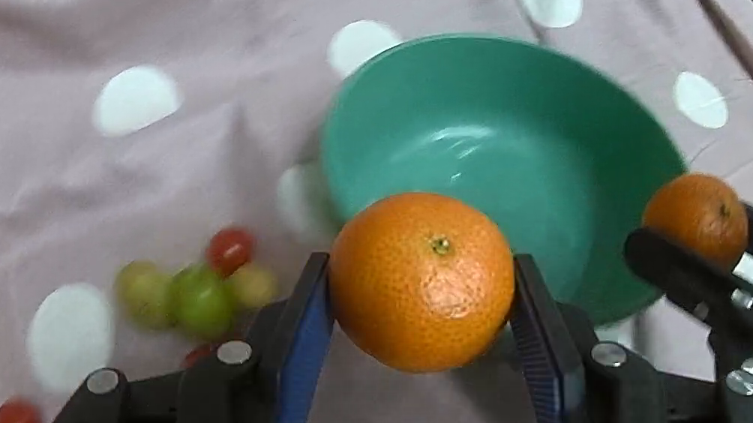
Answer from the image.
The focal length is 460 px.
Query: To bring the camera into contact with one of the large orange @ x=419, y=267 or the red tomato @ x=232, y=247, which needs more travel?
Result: the red tomato
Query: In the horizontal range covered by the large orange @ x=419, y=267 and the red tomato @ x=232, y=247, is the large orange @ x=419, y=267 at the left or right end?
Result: right
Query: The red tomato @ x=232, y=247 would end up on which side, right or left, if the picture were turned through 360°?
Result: left
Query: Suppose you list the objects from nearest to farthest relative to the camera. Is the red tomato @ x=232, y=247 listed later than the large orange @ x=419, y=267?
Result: yes
